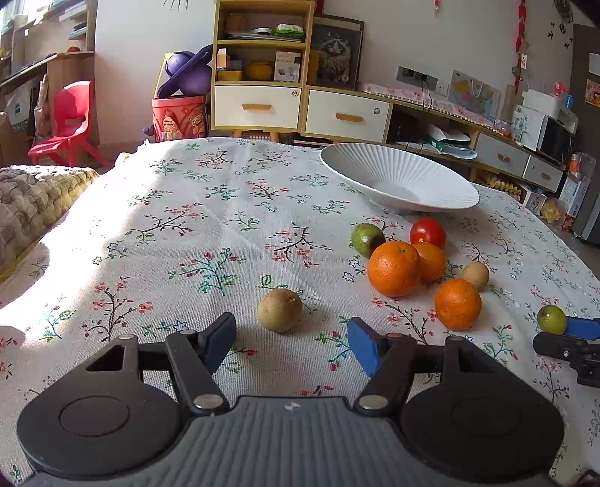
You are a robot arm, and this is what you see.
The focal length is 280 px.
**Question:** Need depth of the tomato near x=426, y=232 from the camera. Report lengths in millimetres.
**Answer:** 229 millimetres

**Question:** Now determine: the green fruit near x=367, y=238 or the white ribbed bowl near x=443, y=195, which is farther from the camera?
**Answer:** the white ribbed bowl

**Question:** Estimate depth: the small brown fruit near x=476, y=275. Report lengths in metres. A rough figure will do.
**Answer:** 0.20 metres

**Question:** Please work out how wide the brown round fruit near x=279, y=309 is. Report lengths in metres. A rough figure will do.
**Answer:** 0.03 metres

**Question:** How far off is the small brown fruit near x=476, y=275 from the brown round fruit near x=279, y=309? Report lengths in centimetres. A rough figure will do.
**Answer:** 17 centimetres

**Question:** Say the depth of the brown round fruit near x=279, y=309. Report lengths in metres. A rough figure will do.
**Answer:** 0.15 metres

